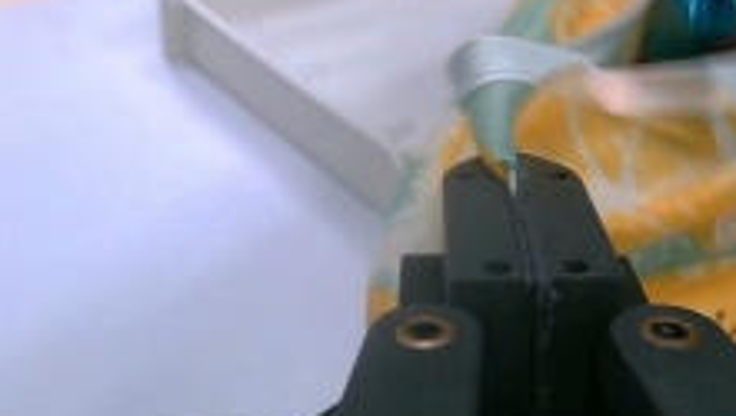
Range to the point at x=581, y=111 (meters)?
0.119 m

Tell me which of the point at x=661, y=81 and the point at x=154, y=317 is more distant from the lens.
the point at x=154, y=317

farther from camera: the point at x=4, y=414 than the point at x=401, y=41? Write 1 for yes and 0 for no.
0

Say the depth of the point at x=261, y=18. (Unit: meters)
0.405 m

What's the distance from my viewpoint to the point at x=417, y=284 (meters)?
0.088 m

distance the point at x=154, y=317 and the point at x=261, y=18
(Unit: meters)
0.216 m

